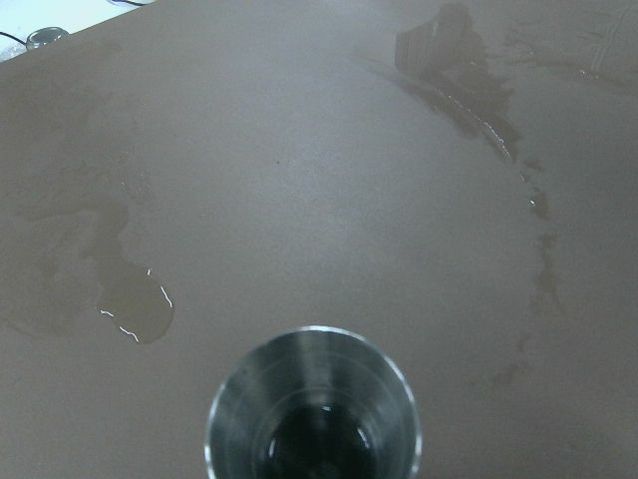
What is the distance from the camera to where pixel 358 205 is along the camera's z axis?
306 millimetres

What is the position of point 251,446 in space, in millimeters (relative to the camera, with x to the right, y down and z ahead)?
(-17, 51, 117)

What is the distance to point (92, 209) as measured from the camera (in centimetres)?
31.7

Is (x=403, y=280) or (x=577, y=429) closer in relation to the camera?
(x=577, y=429)

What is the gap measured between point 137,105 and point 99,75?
7.2 centimetres

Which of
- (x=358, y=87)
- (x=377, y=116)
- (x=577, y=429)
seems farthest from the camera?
(x=358, y=87)

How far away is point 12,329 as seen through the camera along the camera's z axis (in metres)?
0.259

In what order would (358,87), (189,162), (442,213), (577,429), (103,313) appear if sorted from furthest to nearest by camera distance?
(358,87)
(189,162)
(442,213)
(103,313)
(577,429)

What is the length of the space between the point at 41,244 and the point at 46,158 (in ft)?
0.304

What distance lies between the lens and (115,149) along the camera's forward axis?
35.8cm

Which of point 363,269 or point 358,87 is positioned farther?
point 358,87

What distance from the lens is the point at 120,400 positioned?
22.9 centimetres

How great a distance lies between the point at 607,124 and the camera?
345 millimetres

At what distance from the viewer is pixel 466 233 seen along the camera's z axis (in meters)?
0.285

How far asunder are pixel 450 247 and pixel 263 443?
0.614 feet

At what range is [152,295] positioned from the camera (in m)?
0.268

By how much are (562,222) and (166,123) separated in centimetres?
30.0

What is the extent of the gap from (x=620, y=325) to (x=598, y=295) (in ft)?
0.063

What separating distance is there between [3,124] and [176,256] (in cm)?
23.1

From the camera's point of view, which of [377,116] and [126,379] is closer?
[126,379]

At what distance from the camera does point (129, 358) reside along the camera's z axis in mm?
244

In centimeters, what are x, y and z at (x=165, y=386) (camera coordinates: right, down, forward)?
(-7.7, 7.2, 23.2)

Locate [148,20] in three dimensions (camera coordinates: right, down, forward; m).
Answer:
(-0.184, -0.238, 0.497)
